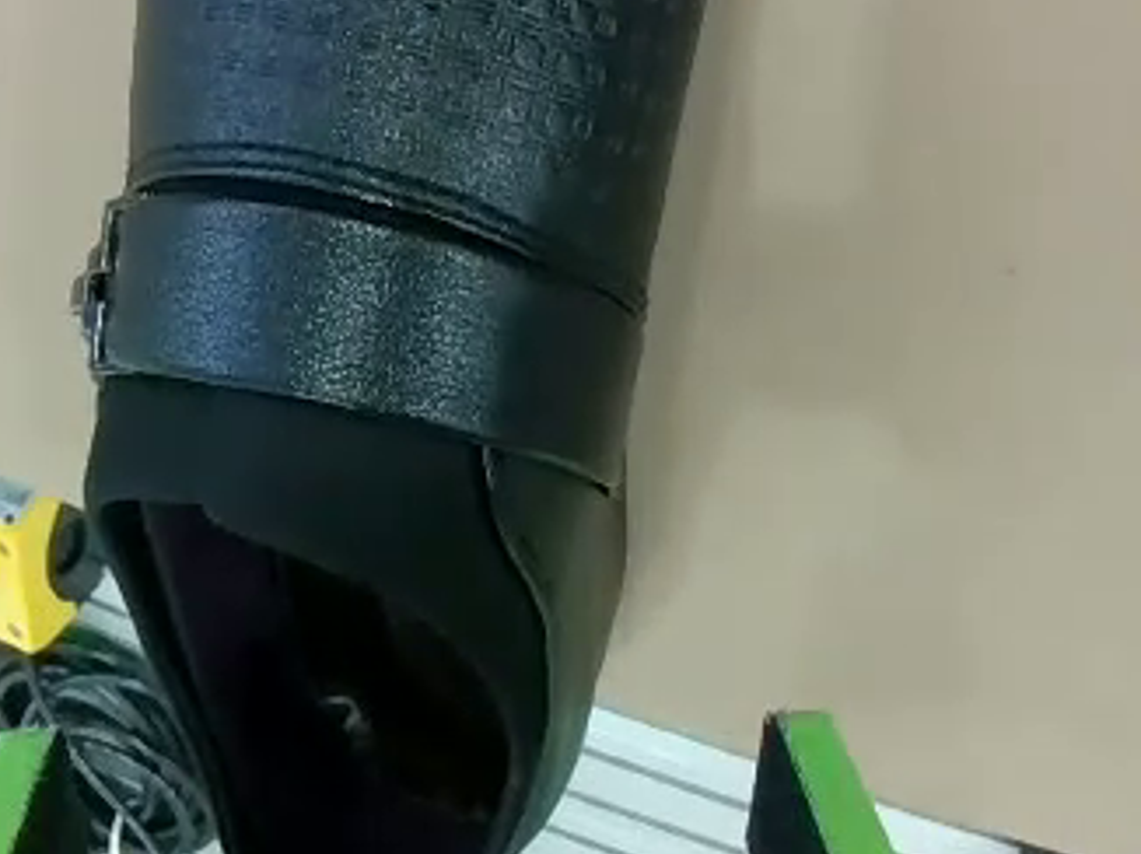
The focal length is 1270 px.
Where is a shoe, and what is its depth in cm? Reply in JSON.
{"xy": [400, 117], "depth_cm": 13.9}
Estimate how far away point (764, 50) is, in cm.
18.9
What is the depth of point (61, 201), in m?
0.264
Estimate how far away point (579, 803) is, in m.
0.522
